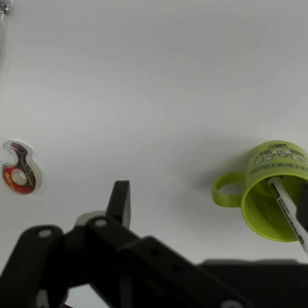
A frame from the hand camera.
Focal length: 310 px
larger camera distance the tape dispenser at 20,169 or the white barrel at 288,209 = tape dispenser
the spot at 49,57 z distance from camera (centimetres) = 43.3
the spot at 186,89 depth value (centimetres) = 39.8
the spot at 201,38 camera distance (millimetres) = 370
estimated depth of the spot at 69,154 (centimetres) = 48.9
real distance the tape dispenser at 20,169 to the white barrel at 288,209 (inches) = 16.3
